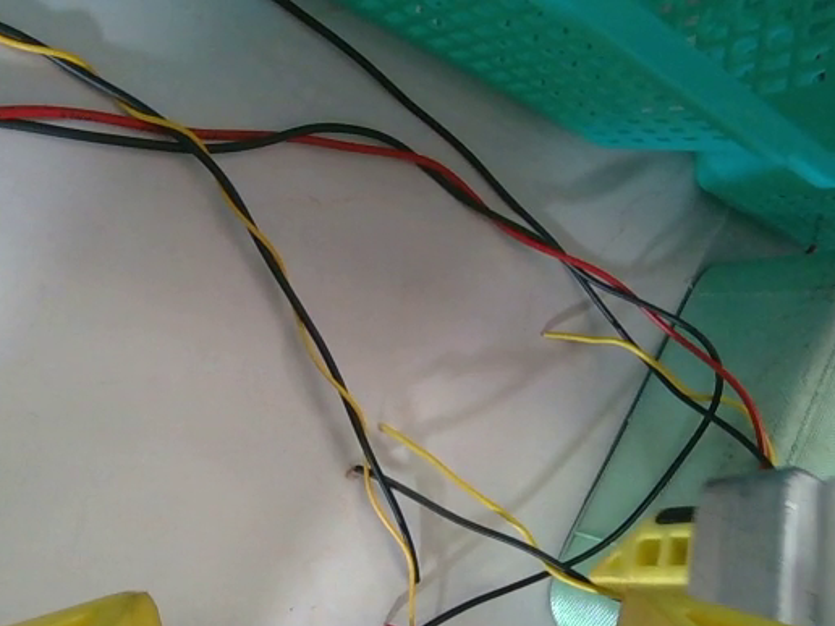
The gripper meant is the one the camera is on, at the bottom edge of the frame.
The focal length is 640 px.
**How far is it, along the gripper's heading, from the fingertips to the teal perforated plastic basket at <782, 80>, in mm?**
about 233 mm

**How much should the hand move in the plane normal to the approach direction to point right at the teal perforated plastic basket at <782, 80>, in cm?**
17.1 cm right; 7.4 cm up

